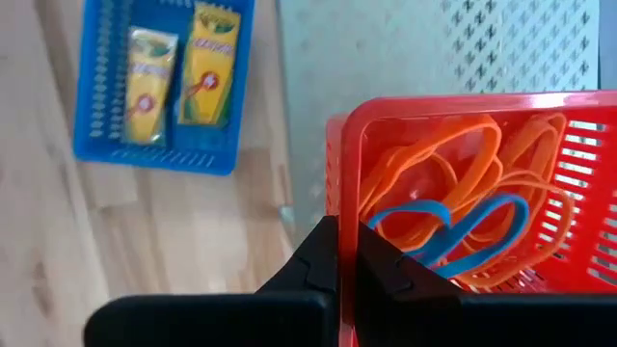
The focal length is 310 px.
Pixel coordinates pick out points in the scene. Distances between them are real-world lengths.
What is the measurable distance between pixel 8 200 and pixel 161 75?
0.553ft

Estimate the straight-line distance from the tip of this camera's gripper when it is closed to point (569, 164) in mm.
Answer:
134

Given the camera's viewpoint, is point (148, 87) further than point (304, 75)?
No

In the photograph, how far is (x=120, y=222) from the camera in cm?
28.2

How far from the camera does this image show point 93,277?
281mm

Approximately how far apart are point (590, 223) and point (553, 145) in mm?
48

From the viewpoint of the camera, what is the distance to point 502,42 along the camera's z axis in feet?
1.012

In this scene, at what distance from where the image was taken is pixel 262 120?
0.301m

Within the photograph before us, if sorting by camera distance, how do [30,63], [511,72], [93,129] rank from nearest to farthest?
[93,129]
[30,63]
[511,72]

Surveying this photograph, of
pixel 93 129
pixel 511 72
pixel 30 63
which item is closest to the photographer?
pixel 93 129

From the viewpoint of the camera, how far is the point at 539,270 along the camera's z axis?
0.562 feet

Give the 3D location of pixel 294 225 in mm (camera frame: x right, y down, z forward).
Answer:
(-20, 53, 316)

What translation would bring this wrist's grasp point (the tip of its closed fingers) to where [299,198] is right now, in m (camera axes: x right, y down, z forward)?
(-0.026, 0.007, 0.206)

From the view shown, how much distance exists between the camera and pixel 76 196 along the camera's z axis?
10.75 inches

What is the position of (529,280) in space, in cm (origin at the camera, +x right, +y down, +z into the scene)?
(11.8, 5.9, 17.0)

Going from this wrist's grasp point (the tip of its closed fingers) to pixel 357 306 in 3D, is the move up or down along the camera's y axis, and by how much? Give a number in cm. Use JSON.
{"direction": "down", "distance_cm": 1.7}

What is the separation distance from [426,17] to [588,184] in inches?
9.49

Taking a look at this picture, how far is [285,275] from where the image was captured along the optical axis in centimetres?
6.4

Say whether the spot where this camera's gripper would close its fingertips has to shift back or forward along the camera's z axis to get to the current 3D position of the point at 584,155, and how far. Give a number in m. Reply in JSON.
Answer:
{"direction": "forward", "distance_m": 0.049}

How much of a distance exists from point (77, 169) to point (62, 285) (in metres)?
0.106

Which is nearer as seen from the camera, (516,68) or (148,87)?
(148,87)

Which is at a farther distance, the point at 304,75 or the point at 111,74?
the point at 304,75

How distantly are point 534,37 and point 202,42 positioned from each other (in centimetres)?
31.9

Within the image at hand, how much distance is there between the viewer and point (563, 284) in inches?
6.53

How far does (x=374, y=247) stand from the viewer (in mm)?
79

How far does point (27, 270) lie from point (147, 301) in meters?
0.338

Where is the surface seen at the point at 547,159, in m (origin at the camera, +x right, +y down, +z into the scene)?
(0.110, -0.006, 0.147)
